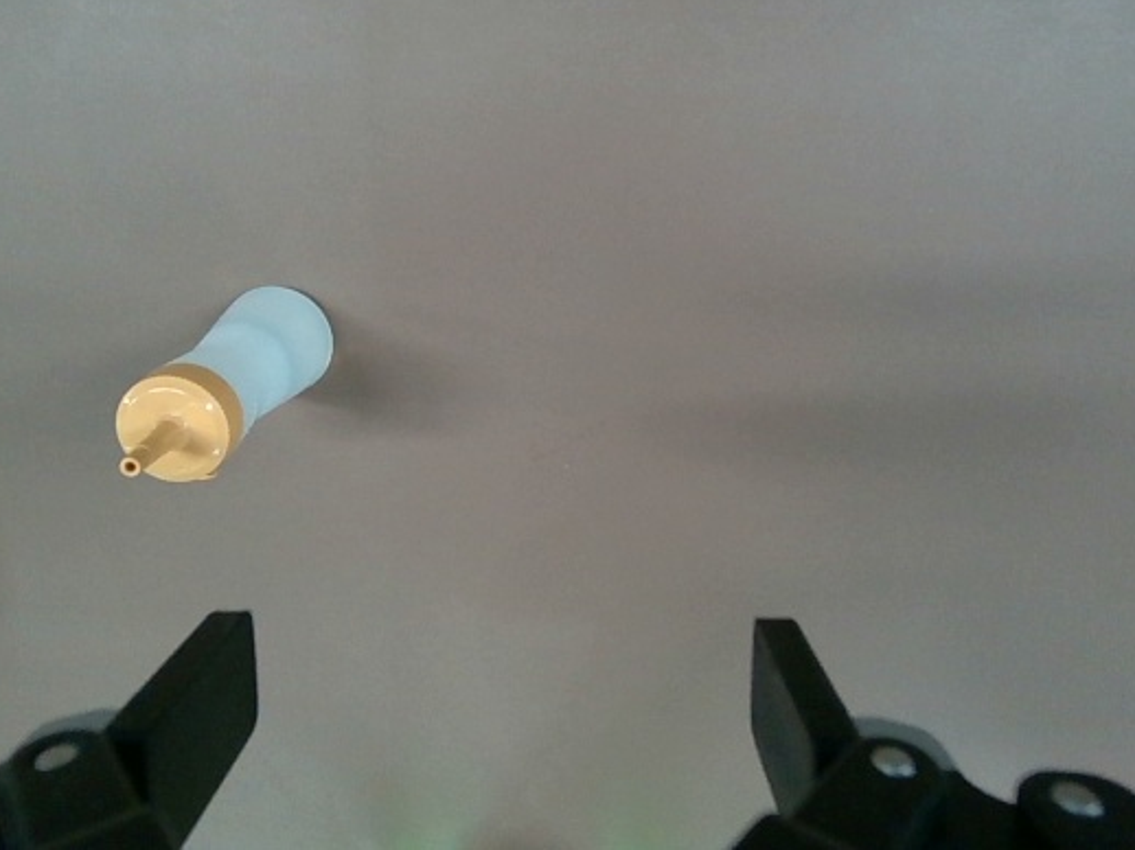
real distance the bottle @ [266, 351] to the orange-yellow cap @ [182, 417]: 7.6 cm.
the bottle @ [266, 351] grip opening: 4.7 cm.
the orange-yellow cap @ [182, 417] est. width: 5.6 cm.
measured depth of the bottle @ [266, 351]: 45.6 cm.
